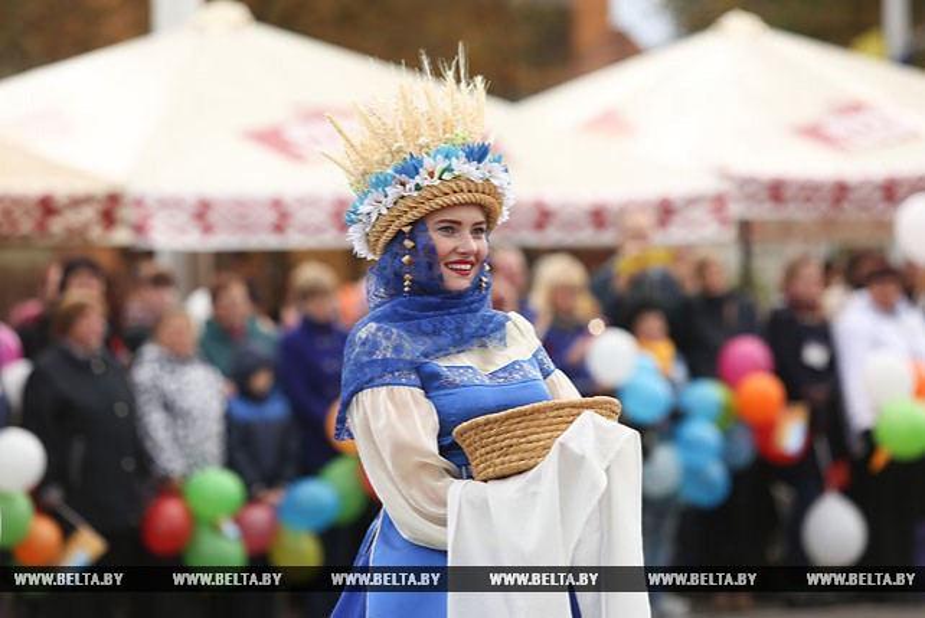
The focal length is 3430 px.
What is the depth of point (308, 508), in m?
18.22
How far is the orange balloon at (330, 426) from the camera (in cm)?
1879.7
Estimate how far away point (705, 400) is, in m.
20.33
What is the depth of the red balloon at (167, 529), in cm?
1737.5
